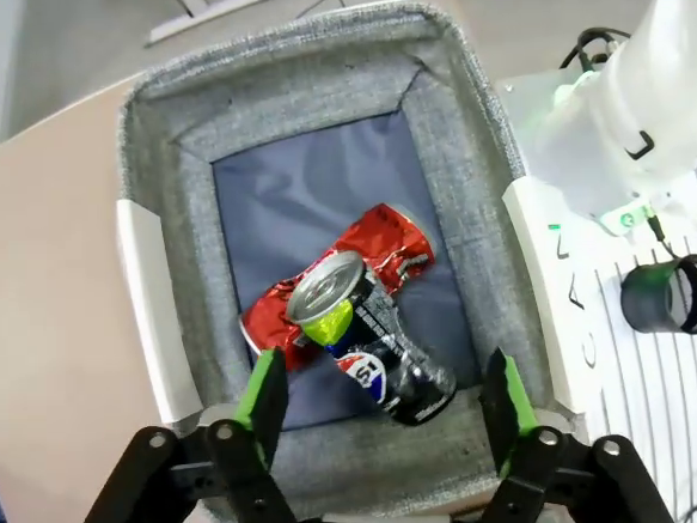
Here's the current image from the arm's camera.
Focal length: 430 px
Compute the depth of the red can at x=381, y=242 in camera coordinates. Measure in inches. Looks like 10.0 inches.
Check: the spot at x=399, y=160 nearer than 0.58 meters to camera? yes
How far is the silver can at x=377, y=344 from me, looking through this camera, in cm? That's 22.0 centimeters.
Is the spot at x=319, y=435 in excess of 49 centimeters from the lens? no
